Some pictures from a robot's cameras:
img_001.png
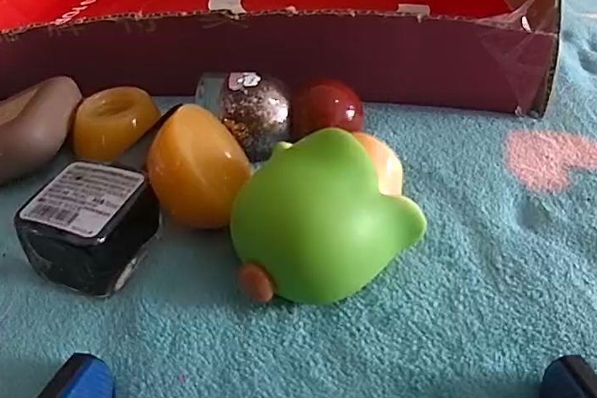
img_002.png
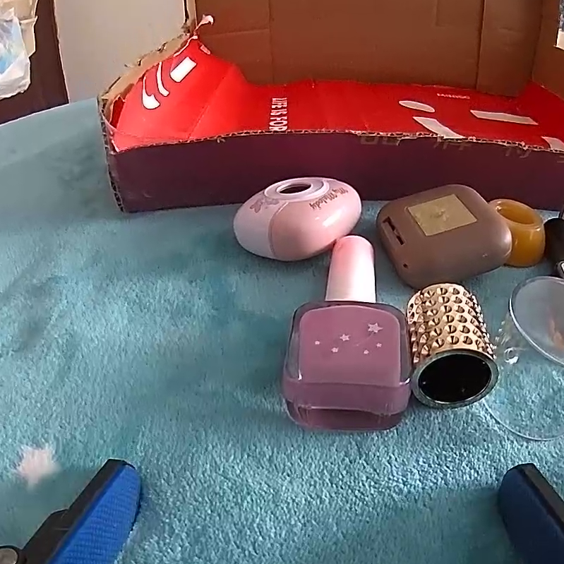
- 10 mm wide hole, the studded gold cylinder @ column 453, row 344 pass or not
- no
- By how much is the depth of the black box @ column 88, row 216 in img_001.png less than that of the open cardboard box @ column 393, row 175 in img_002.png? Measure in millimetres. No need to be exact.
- 70 mm
